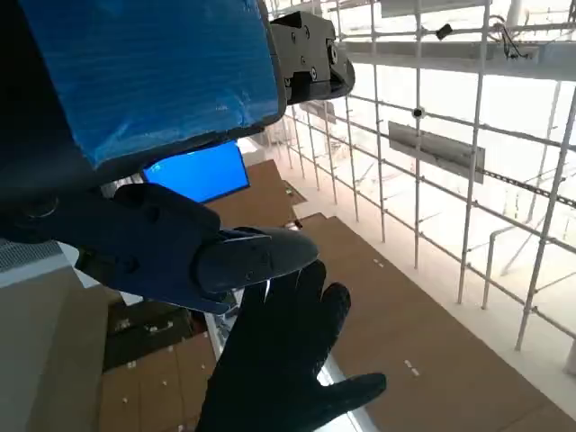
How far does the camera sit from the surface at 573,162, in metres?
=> 2.16 m.
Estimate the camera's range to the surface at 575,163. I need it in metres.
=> 2.15 m.
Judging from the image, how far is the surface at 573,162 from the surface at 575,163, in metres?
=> 0.01 m.
